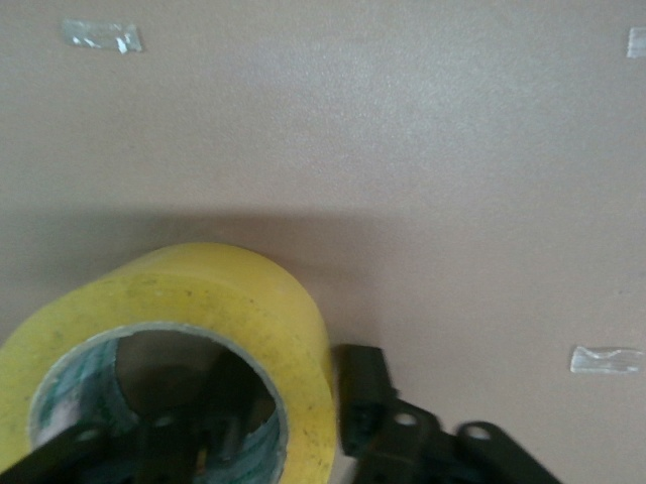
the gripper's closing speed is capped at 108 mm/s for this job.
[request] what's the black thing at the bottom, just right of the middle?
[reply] part of a gripper
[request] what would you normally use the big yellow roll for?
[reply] it's normally used for sealing boxes and sticking things together.
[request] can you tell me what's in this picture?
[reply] a black gripper is around a big yellow roll of tape on a plain pinkish-grey surface with a few small clear strips stuck to it.
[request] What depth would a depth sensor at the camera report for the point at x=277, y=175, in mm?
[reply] 153
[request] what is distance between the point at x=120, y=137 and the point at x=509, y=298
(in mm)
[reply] 170
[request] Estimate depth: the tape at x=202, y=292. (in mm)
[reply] 110
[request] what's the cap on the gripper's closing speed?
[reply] it's capped at 108 mm/s.
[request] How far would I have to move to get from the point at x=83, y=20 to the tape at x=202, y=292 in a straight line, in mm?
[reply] 114
